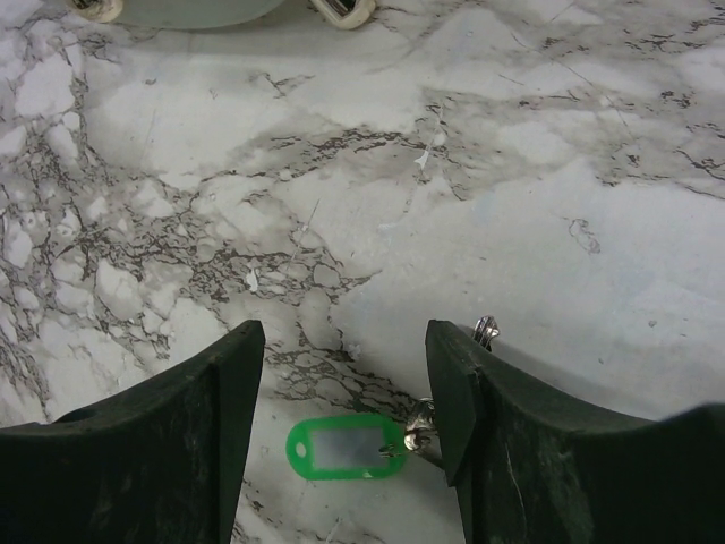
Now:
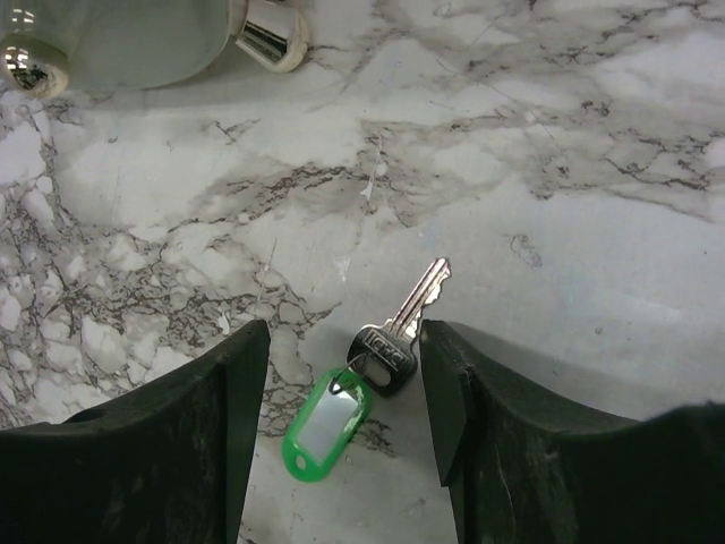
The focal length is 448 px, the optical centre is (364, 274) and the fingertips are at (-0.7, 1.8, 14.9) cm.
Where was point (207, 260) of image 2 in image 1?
[241, 214]
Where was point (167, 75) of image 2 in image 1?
[217, 18]
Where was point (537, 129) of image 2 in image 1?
[611, 114]
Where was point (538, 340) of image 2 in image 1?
[587, 328]
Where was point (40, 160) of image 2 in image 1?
[69, 95]
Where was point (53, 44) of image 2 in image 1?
out of view
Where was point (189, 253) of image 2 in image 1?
[222, 205]
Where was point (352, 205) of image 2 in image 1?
[405, 173]
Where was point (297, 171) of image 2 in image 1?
[348, 132]
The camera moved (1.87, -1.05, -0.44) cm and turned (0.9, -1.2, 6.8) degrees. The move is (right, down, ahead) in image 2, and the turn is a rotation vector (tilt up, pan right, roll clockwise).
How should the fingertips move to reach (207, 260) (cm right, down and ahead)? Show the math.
Same point in image 1: (241, 214)
Lens distortion: small
Without the rotation = (241, 214) rotated by (-0.9, 1.2, -6.8) degrees = (245, 236)
Disparity in x = 245 - 207 = 38 px
Pixels from centre = 245 - 364 = -119 px
Depth = (focal length * move right - pixels from centre * move ahead) / disparity = (448 * 1.87 - (-119) * (-0.44)) / 38 = (837.76 - 52.36) / 38 = 785.4 / 38 = 20.7 cm
Right of the camera = (x - centre x) * depth / focal length = (207 - 364) * 20.7 / 448 = -7.3 cm
Down from the camera = (y - centre y) * depth / focal length = (260 - 274) * 20.7 / 448 = -0.6 cm
From the fingertips = (right, down, depth) - fingertips = (-7.3, -0.6, 20.7) - (-0.7, 1.8, 14.9) = (-6.6, -2.4, 5.8) cm
If I closed now, would that point be between the fingertips? no
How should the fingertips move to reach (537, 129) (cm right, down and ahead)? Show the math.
Same point in image 1: (611, 114)
Lens distortion: small
Without the rotation = (611, 114) rotated by (-0.9, 1.2, -6.8) degrees = (601, 91)
Disparity in x = 601 - 537 = 64 px
Pixels from centre = 601 - 364 = 237 px
Depth = (focal length * move right - pixels from centre * move ahead) / disparity = (448 * 1.87 - 237 * (-0.44)) / 64 = (837.76 - (-104.28)) / 64 = 942.04 / 64 = 14.7 cm
Right of the camera = (x - centre x) * depth / focal length = (537 - 364) * 14.7 / 448 = 5.7 cm
Down from the camera = (y - centre y) * depth / focal length = (129 - 274) * 14.7 / 448 = -4.8 cm
From the fingertips = (right, down, depth) - fingertips = (5.7, -4.8, 14.7) - (-0.7, 1.8, 14.9) = (6.4, -6.6, -0.2) cm
If I closed now, would that point be between the fingertips? no
